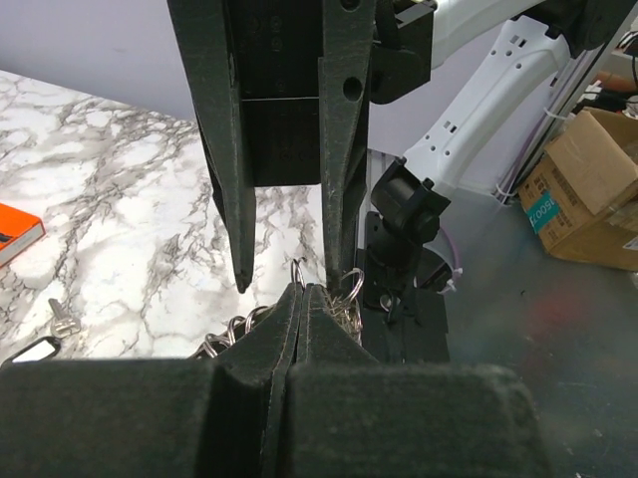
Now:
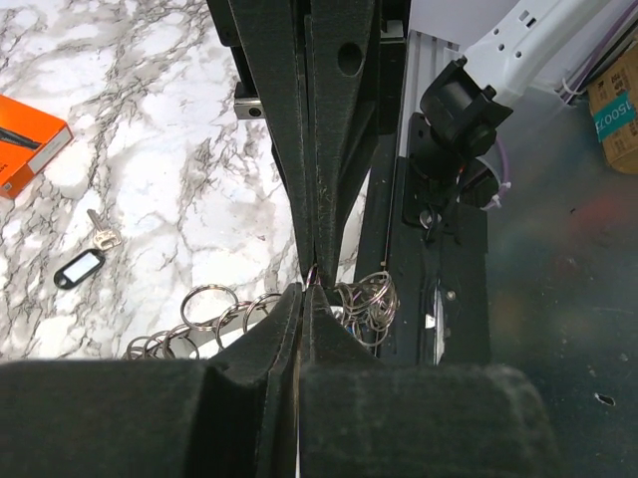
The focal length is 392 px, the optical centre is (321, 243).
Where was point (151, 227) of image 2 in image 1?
[113, 315]
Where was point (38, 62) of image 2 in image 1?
[22, 171]
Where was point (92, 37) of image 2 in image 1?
[76, 152]
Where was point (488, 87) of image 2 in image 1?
[427, 179]
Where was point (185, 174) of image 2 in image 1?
[153, 265]
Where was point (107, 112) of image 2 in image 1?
[81, 211]
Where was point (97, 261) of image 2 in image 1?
[52, 349]
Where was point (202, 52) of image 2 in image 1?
[177, 163]
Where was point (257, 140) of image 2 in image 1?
[224, 236]
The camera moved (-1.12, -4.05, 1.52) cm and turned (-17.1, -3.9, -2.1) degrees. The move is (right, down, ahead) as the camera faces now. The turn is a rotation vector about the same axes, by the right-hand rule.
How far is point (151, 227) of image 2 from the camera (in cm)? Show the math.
Match in image 1: (113, 315)
Lens distortion: small
Without the rotation = (113, 315) rotated by (17.1, 3.9, 2.1) degrees = (147, 190)
Disparity in y = 190 - 227 = -37 px
Pixels from centre = 190 - 243 = -53 px
Depth = (focal length × move down - pixels from centre × move ahead) / disparity = (392 × (-4.05) - (-53) × 1.52) / (-37) = (-1587.6 - (-80.56)) / (-37) = -1507.04 / (-37) = 40.7 cm
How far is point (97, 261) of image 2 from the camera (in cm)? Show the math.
Match in image 1: (52, 349)
Lens distortion: small
Without the rotation = (52, 349) rotated by (17.1, 3.9, 2.1) degrees = (95, 219)
Disparity in y = 219 - 261 = -42 px
Pixels from centre = 219 - 243 = -24 px
Depth = (focal length × move down - pixels from centre × move ahead) / disparity = (392 × (-4.05) - (-24) × 1.52) / (-42) = (-1587.6 - (-36.48)) / (-42) = -1551.12 / (-42) = 36.9 cm
